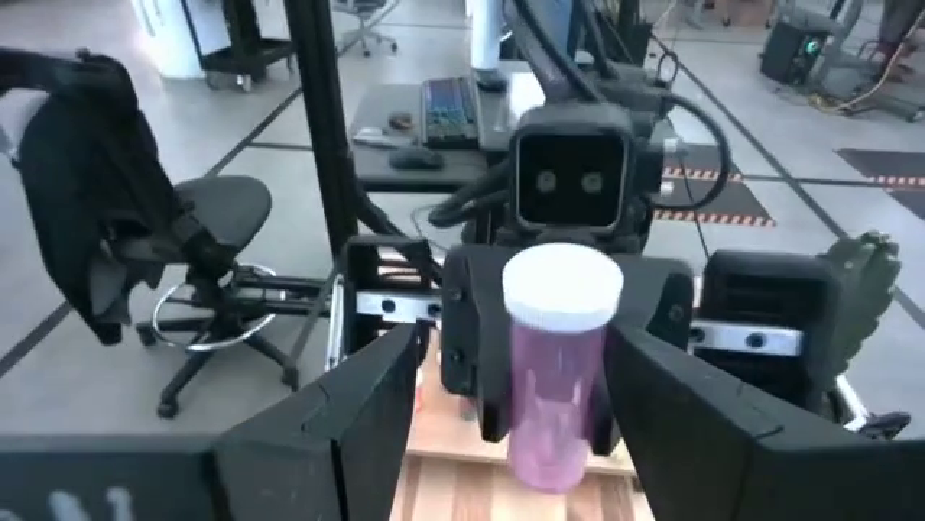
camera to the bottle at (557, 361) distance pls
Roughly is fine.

roughly 99 millimetres

